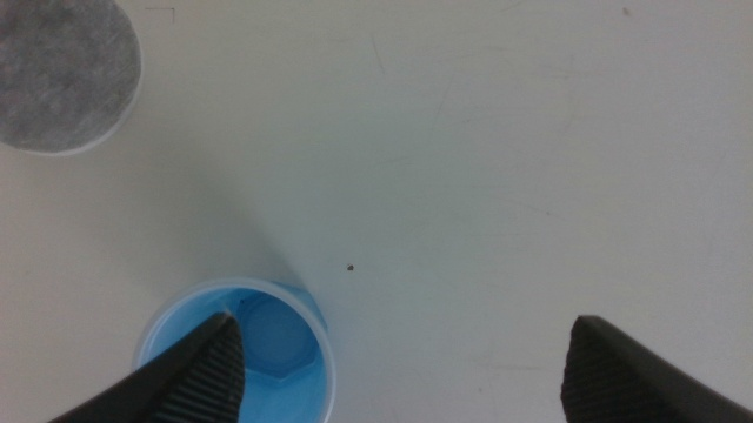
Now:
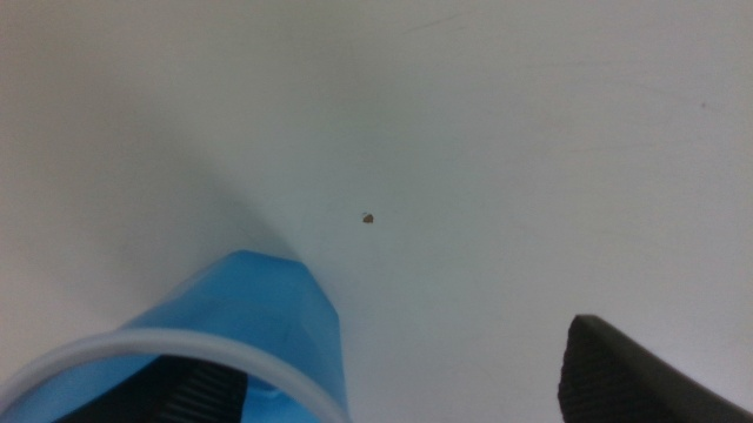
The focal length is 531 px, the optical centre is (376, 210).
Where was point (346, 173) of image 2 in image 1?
[343, 238]
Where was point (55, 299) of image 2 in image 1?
[163, 302]
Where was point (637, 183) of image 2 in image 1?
[515, 257]
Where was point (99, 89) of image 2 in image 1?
[213, 182]
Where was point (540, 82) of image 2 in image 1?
[456, 195]
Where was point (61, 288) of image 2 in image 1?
[168, 295]
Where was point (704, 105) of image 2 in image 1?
[553, 214]
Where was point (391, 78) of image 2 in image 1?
[372, 186]
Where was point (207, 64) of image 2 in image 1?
[273, 173]
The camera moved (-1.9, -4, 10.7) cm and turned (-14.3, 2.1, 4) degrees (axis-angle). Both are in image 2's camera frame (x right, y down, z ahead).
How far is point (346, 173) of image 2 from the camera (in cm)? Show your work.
Same point in image 1: (343, 238)
Lens distortion: small
Corrected for the turn = (343, 238) rotated by (14.3, -2.1, -4) degrees = (320, 107)
Shift in y = 107 − 173 = -66 px
Pixels from centre = 107 − 210 = -103 px
Depth = (focal length × move down − pixels from centre × move ahead) / shift = (531 × (-4) − (-103) × 10.7) / (-66) = (-2124 − (-1102.1)) / (-66) = -1021.9 / (-66) = 15.5 cm
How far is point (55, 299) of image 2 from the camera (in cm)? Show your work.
Same point in image 1: (163, 302)
Lens distortion: small
Corrected for the turn = (163, 302) rotated by (14.3, -2.1, -4) degrees = (146, 184)
Shift in y = 184 − 299 = -115 px
Pixels from centre = 184 − 210 = -26 px
Depth = (focal length × move down − pixels from centre × move ahead) / shift = (531 × (-4) − (-26) × 10.7) / (-115) = (-2124 − (-278.2)) / (-115) = -1845.8 / (-115) = 16.1 cm
